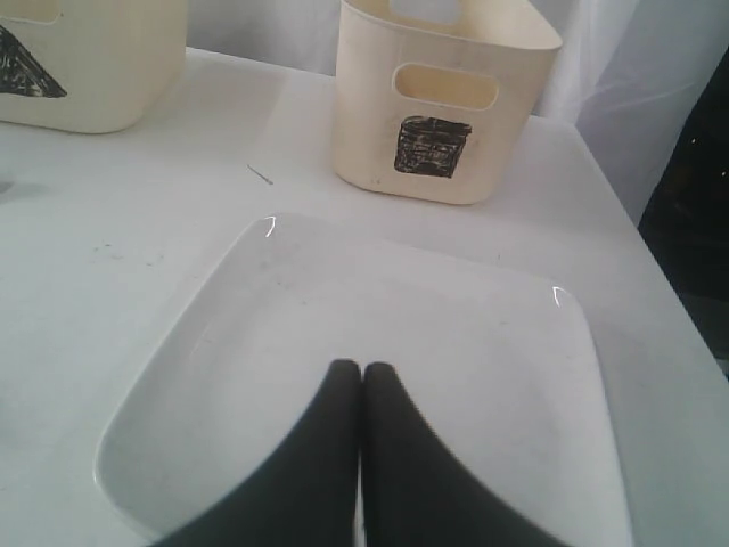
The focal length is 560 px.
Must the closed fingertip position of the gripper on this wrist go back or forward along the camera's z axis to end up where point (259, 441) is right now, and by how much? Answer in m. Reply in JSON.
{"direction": "forward", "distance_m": 0.170}

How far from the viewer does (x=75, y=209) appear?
0.423 m

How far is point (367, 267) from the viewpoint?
0.414 m

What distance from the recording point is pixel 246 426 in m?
0.296

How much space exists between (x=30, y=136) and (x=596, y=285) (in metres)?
0.498

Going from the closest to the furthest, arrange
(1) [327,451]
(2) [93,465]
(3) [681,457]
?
(1) [327,451] → (2) [93,465] → (3) [681,457]

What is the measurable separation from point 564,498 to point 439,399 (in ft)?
0.267

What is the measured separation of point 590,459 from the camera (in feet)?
1.016

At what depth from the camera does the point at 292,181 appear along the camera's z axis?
1.678 ft

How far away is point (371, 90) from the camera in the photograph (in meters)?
0.443

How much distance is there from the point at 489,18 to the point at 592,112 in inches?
10.41

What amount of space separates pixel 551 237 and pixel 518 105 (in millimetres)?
131

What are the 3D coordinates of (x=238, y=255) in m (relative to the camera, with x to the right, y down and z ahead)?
(-0.088, 0.004, 0.395)

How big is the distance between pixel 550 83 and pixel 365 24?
50.8 cm

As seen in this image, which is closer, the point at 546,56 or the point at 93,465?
the point at 93,465

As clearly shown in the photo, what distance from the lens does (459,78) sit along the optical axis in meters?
0.459

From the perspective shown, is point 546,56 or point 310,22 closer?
point 546,56

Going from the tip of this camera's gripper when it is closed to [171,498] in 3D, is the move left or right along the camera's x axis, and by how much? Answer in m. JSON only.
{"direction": "left", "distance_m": 0.087}

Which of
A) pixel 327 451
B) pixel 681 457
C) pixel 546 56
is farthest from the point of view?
pixel 546 56

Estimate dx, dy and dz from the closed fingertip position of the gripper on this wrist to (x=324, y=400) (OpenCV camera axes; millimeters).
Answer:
(-6, -6, -23)

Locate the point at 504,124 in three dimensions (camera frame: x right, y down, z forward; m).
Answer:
(0.114, -0.101, 0.457)

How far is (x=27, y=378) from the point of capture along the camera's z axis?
29.8 cm

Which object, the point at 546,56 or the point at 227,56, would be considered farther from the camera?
the point at 227,56

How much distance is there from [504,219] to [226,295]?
27.5 centimetres

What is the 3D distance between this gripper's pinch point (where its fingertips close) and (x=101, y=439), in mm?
200

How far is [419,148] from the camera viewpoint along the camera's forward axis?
1.545ft

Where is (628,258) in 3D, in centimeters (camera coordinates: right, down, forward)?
(23.7, 0.8, 50.5)
